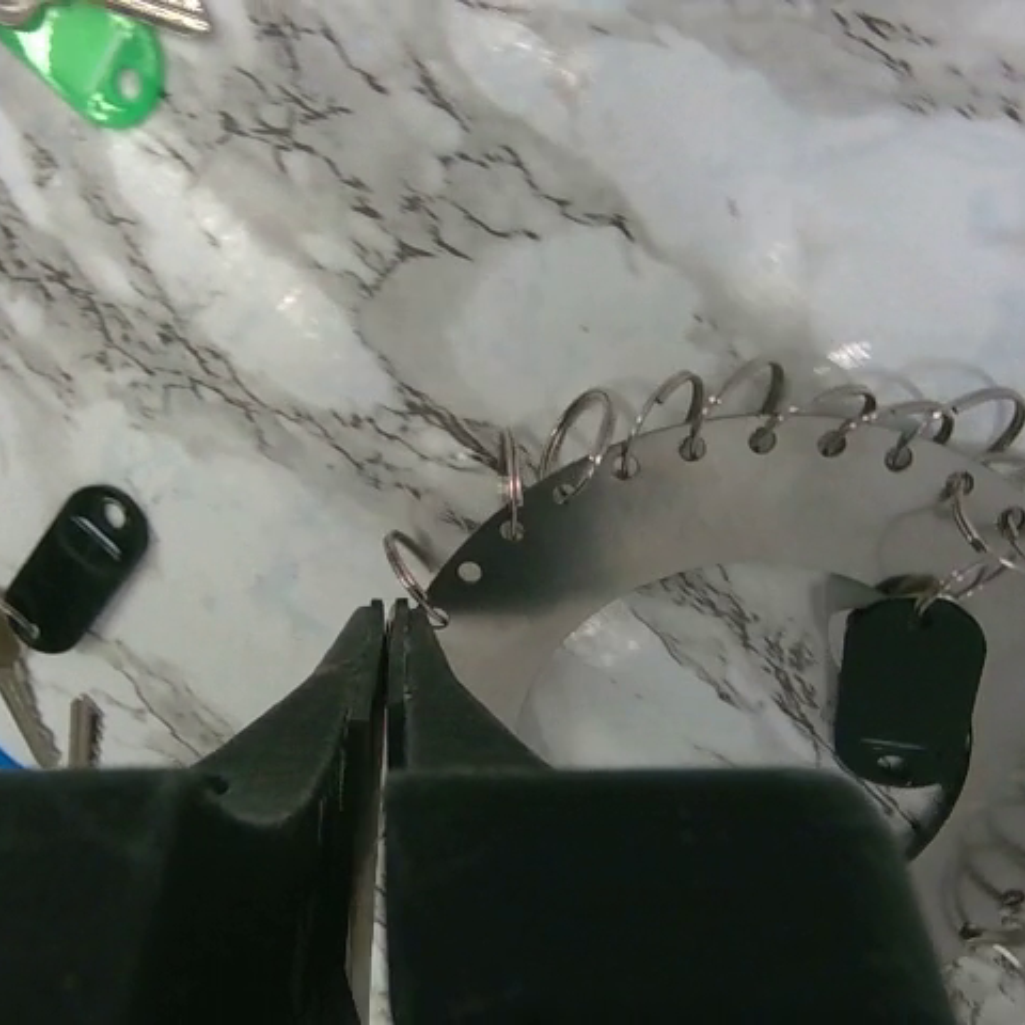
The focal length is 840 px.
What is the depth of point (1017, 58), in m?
0.127
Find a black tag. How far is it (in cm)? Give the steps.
Location: (912, 667)
Endpoints: (840, 681), (975, 702)
Apparent size = sqrt((975 - 840)^2 + (702 - 681)^2) = 137 px
Actual size: about 2.4 cm
Depth = focal length * actual size / apparent size = 840 * 2.4 / 137 = 14.7 cm
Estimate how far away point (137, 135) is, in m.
0.164
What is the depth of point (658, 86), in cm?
14.0
